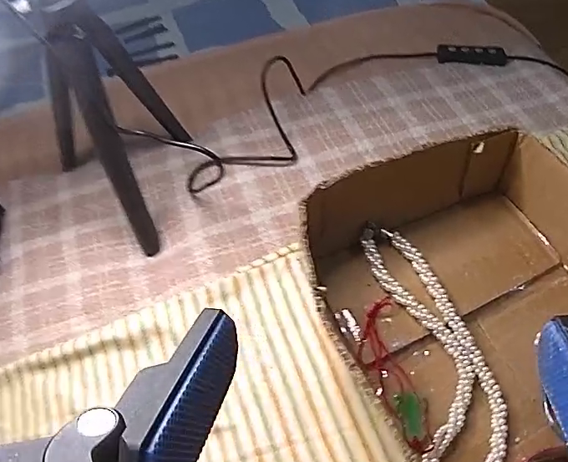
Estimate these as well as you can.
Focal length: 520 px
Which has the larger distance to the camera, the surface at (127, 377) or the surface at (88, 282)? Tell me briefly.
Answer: Probably the surface at (88, 282).
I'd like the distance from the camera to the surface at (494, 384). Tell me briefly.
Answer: 26.6 cm.
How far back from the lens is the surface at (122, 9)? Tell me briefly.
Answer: 62.0 cm from the camera.
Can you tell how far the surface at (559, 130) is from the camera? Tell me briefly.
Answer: It's 39.2 cm away.
